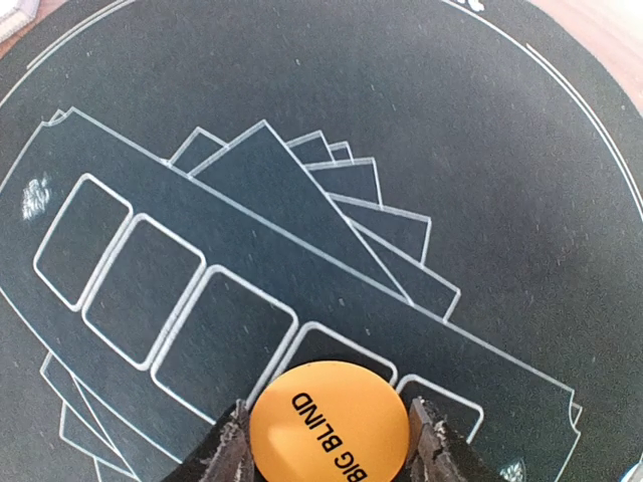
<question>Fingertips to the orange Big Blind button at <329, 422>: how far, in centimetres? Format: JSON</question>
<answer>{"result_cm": 0.5}</answer>
